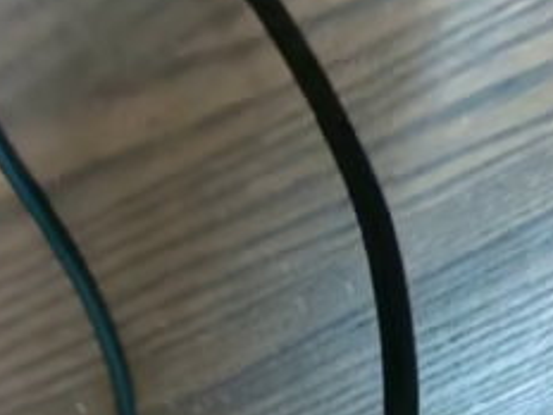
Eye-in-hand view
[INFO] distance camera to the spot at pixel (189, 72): 0.18 meters
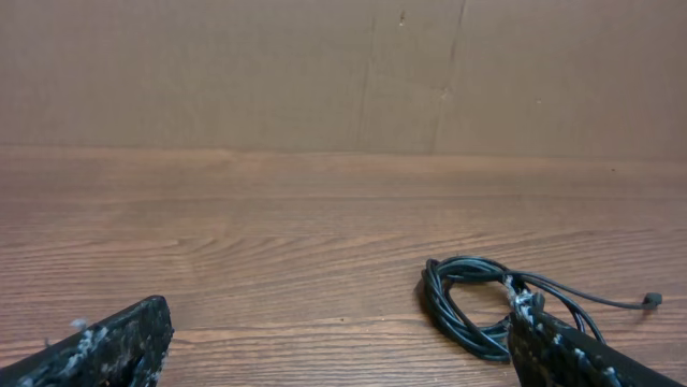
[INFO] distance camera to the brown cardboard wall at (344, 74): 0.57 meters
